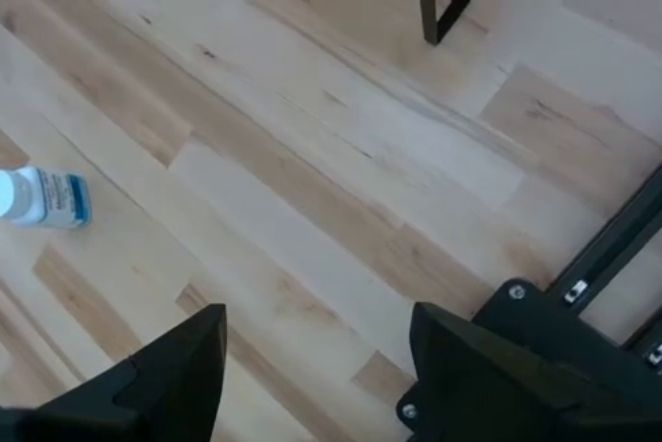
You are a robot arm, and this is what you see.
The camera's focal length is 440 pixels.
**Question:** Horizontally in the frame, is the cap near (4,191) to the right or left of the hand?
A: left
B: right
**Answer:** A: left

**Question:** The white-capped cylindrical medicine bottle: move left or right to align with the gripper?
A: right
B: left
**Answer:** A: right

